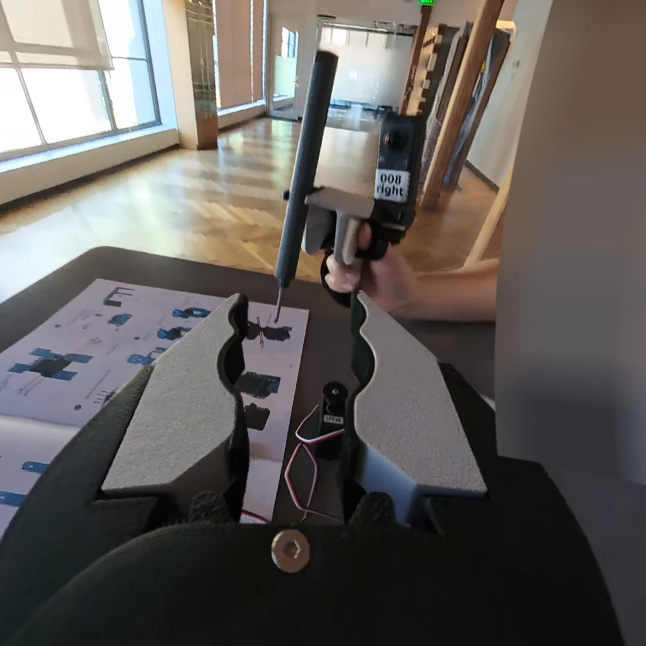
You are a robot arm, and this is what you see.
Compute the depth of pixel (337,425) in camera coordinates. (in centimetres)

~24.8 centimetres

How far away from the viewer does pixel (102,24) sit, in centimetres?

~374.5 centimetres

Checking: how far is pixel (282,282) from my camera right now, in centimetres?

~25.6 centimetres

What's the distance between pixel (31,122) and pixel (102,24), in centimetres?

~165.2 centimetres

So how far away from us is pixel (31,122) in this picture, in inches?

~125.0 inches

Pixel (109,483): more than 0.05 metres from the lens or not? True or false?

True

